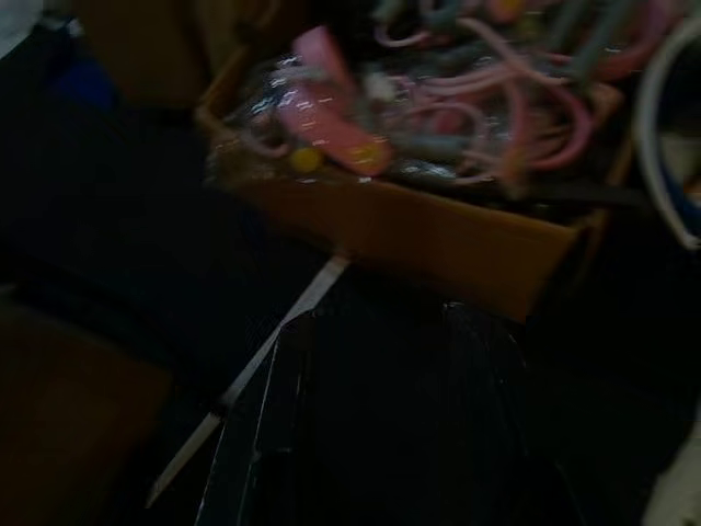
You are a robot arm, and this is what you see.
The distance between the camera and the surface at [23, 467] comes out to 0.257 m.
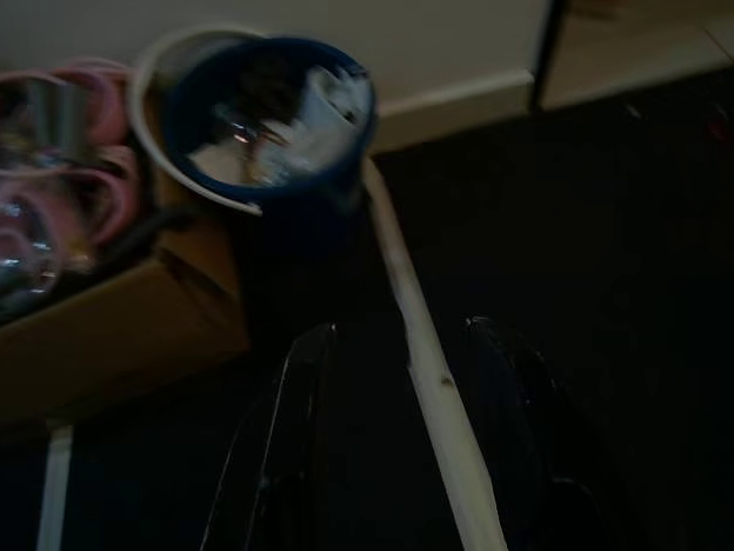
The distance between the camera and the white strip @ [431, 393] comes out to 0.765 m.
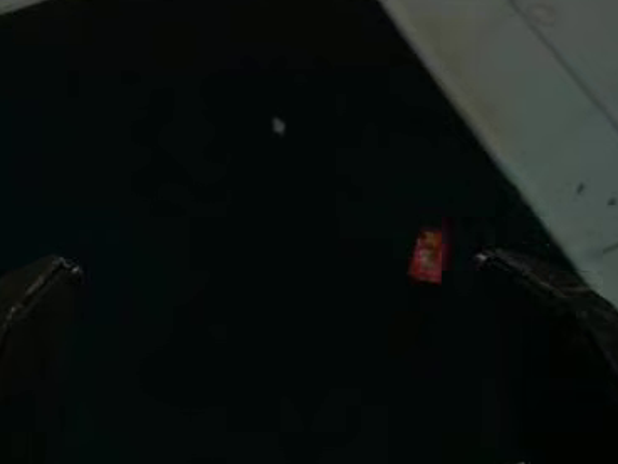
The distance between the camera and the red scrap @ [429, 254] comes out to 0.917 m.
